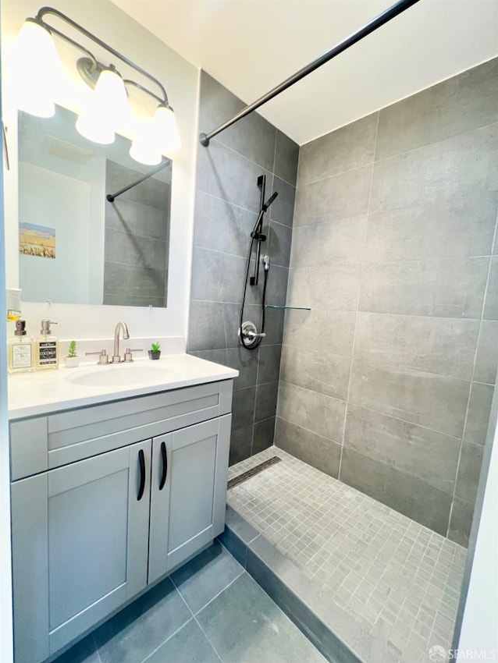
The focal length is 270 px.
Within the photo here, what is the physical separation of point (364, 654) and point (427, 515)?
876mm

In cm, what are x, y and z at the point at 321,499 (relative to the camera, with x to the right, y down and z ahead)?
(47, 109, 178)

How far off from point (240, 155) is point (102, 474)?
191 centimetres

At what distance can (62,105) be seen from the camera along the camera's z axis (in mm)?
1158

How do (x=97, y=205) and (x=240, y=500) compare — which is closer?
(x=97, y=205)

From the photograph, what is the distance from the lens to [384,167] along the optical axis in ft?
5.62

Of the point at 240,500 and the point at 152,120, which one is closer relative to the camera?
the point at 152,120

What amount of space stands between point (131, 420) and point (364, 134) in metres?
2.16

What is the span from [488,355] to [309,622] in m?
1.45

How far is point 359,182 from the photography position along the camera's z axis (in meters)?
1.83

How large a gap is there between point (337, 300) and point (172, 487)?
1.52m

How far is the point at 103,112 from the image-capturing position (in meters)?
1.17

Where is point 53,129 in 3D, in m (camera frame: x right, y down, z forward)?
(-0.82, -0.85, 1.15)

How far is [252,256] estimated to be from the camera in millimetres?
1947

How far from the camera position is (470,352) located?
1.43 meters

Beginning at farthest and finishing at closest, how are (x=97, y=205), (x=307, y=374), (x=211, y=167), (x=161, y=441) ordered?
(x=307, y=374)
(x=211, y=167)
(x=97, y=205)
(x=161, y=441)

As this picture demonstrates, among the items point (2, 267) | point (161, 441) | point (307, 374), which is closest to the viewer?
point (2, 267)

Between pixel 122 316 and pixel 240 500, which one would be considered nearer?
pixel 122 316

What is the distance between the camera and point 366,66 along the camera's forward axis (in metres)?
1.45

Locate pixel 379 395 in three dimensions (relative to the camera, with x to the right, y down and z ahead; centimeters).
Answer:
(84, 41, 175)

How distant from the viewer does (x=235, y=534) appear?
55.1 inches

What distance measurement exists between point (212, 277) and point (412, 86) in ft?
5.14

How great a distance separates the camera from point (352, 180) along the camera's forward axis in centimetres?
186
